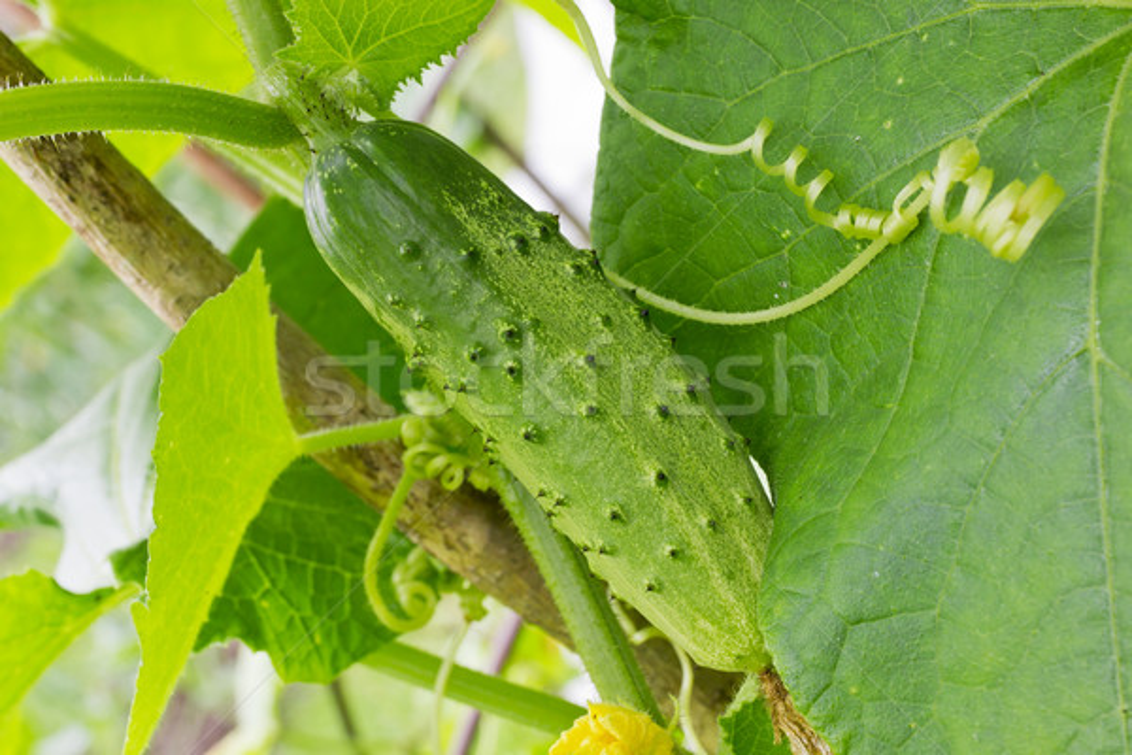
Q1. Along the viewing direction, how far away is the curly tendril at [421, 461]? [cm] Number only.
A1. 28.6

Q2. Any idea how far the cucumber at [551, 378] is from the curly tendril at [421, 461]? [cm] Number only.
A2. 4.1

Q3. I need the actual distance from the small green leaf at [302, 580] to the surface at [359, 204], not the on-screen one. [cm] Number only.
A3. 9.1

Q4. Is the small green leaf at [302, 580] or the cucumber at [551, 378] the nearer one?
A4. cucumber

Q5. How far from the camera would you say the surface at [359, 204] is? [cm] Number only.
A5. 26.2

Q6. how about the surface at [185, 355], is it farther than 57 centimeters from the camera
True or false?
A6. false

